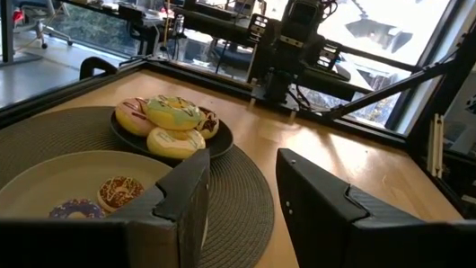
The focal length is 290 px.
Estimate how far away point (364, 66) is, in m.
3.515
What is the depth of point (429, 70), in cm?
68.2
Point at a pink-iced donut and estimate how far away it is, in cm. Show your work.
Pixel: (133, 120)
Edges: (119, 124), (144, 114)
Size in pixels = √((144 − 119)² + (124 − 114)²) = 27 px
True size ≈ 3.9 cm
Depth = focal length × true size / size in pixels = 290 × 3.9 / 27 = 41.9 cm
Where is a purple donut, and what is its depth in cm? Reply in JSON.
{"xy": [79, 208], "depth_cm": 27.4}
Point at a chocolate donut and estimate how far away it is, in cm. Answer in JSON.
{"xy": [121, 189], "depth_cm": 31.1}
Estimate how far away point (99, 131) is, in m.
0.441
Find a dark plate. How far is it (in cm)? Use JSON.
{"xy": [219, 144], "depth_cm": 47.1}
